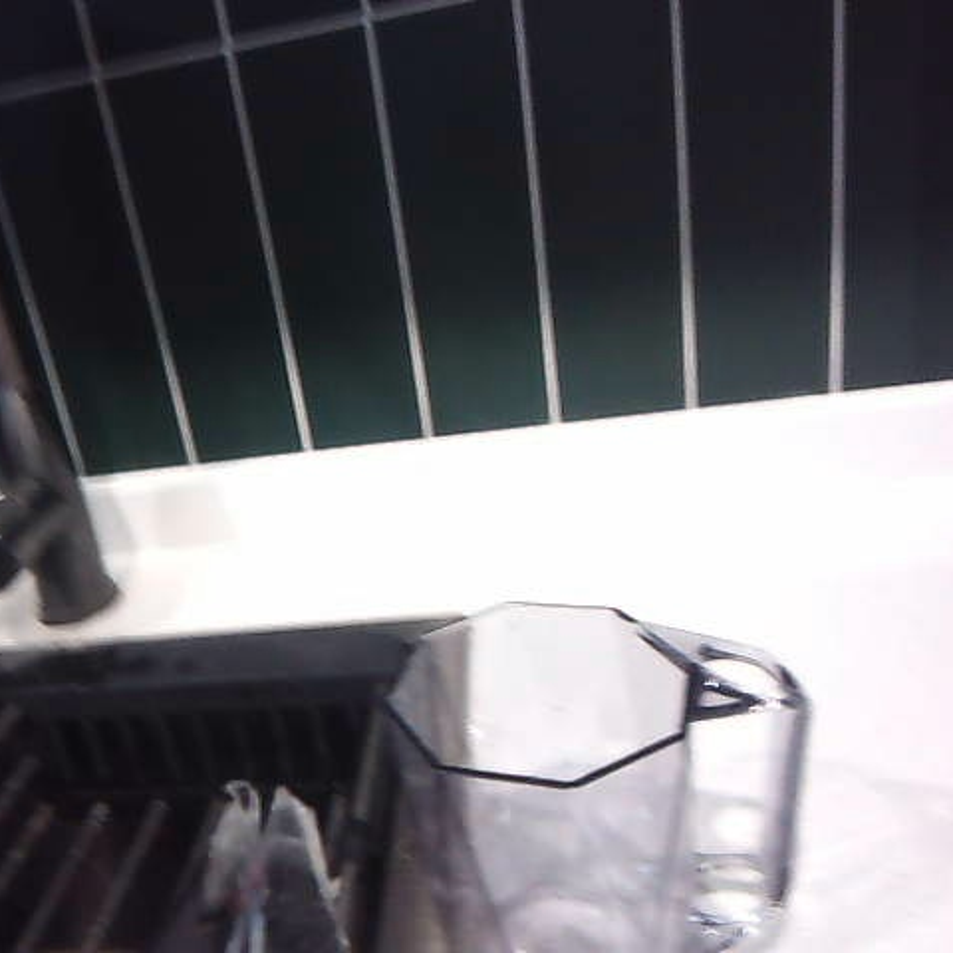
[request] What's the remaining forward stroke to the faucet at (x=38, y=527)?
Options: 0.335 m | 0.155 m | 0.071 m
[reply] 0.335 m
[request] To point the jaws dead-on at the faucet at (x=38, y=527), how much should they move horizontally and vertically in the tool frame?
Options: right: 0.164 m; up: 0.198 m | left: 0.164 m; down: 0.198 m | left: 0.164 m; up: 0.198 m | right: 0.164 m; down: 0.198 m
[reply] left: 0.164 m; down: 0.198 m
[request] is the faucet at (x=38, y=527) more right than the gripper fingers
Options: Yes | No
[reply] No
